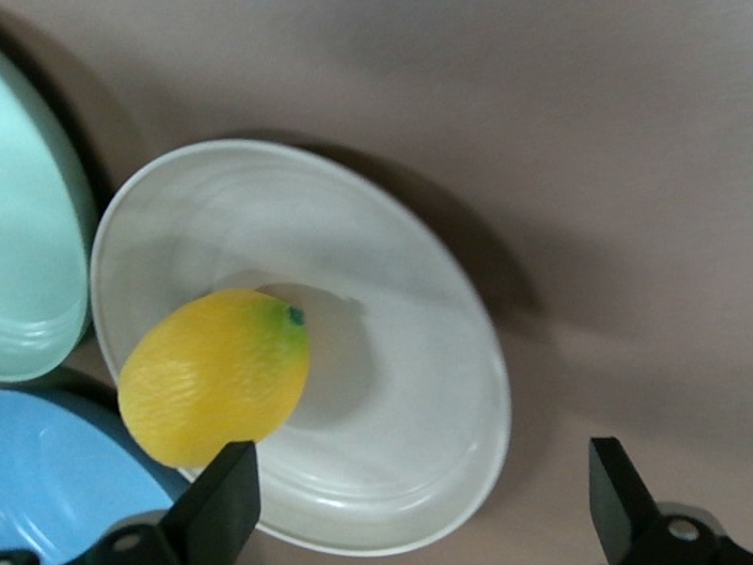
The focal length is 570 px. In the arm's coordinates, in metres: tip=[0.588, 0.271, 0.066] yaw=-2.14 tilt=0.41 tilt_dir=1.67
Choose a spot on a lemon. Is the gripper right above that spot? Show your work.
Lemon: pixel (214, 376)
Where the gripper would land: (480, 347)
Gap right in the image ≈ -0.094 m
Gap up in the image ≈ -0.008 m
Image right, in the arm's axes = (cos(yaw), sin(yaw)) = (cos(-2.14), sin(-2.14)) = (-0.539, -0.842)
Image up, in the arm's axes = (-sin(yaw), cos(yaw)) = (0.842, -0.539)
Move = gap right · image right + gap up · image up = -0.094 · (-0.539, -0.842) + (-0.008) · (0.842, -0.539) = (0.044, 0.083) m
New position = tip + move = (0.588, 0.271) + (0.044, 0.083) = (0.632, 0.354) m
Length of the move = √(0.044² + 0.083²) = 0.094 m
Lined up (within 0.02 m)? 0.094 ≥ 0.02, so no
